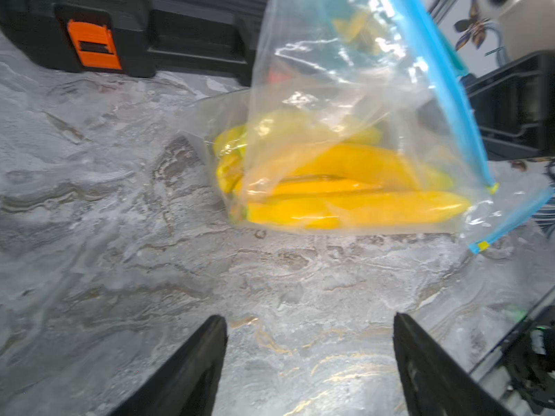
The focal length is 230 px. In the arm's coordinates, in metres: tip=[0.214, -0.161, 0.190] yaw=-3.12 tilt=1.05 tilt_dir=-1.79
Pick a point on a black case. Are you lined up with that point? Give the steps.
Black case: pixel (173, 35)
Where the gripper would land if it went straight down: (243, 337)
Gap right in the image ~ -0.147 m
Gap up in the image ~ 0.324 m
Image right, in the arm's axes = (cos(yaw), sin(yaw)) = (cos(-3.12), sin(-3.12)) = (-1.000, -0.022)
Image up, in the arm's axes = (-sin(yaw), cos(yaw)) = (0.022, -1.000)
Move = gap right * image right + gap up * image up = -0.147 * (-1.000, -0.022) + 0.324 * (0.022, -1.000) = (0.154, -0.321) m
New position = tip + move = (0.214, -0.161) + (0.154, -0.321) = (0.368, -0.482) m
Distance to move = sqrt(0.154**2 + (-0.321)**2) = 0.356 m
Lined up (within 0.02 m)? 0.356 >= 0.02, so no
